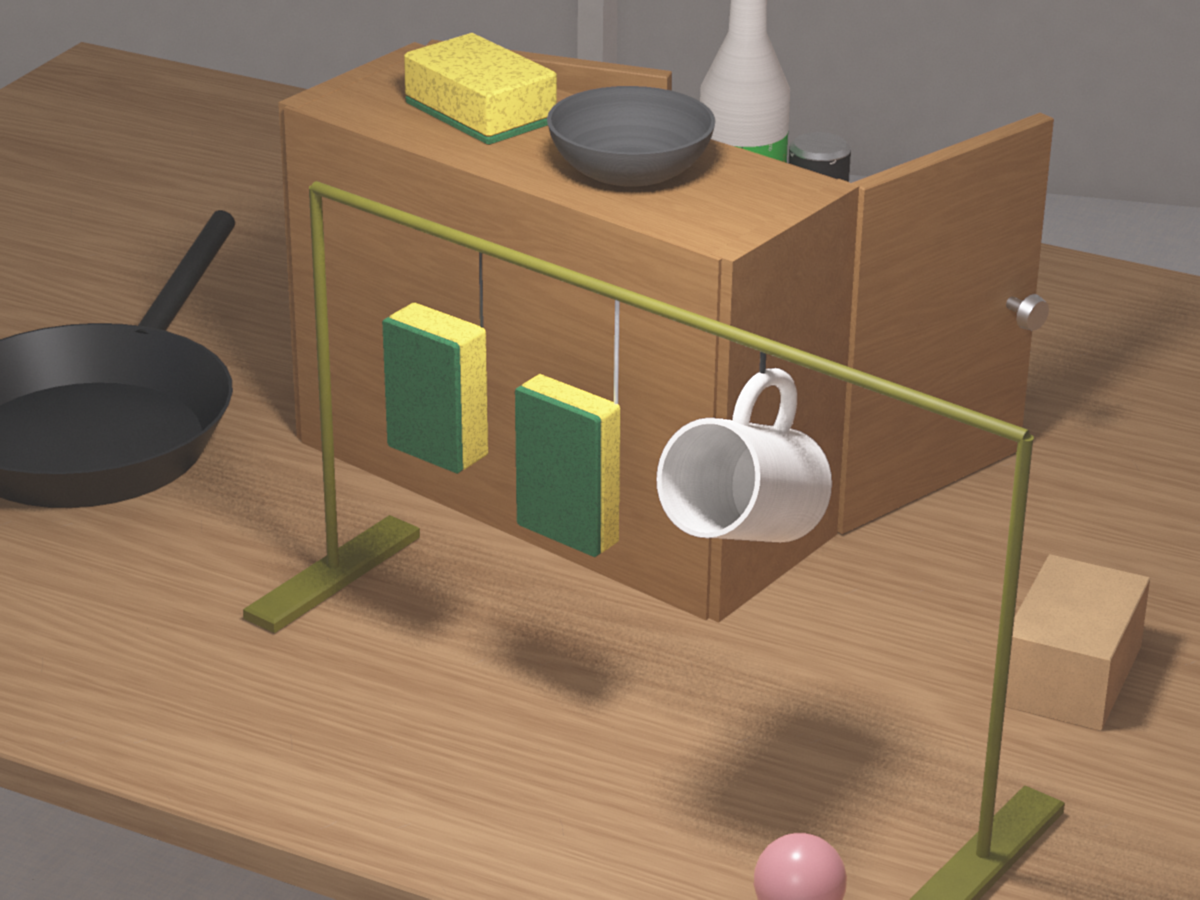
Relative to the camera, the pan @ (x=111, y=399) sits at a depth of 7.3 feet.
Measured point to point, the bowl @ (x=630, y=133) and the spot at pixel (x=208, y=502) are 1.4 feet apart.
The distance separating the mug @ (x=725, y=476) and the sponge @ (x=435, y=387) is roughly 0.7 feet.
